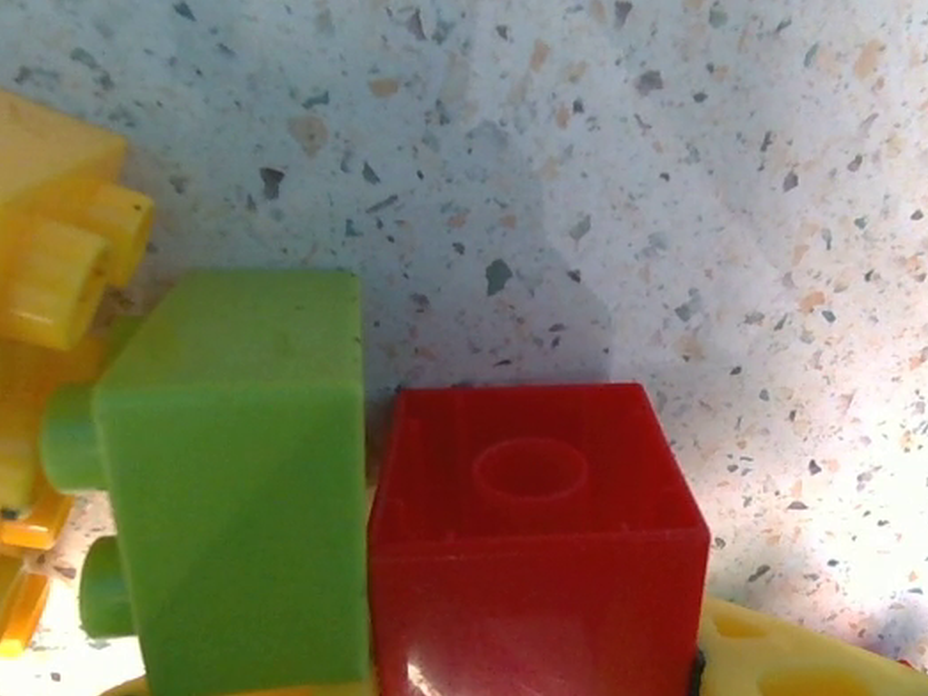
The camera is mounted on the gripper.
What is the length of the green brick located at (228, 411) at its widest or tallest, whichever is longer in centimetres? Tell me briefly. Roughly 4.2 cm at its longest.
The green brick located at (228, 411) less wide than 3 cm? Yes.
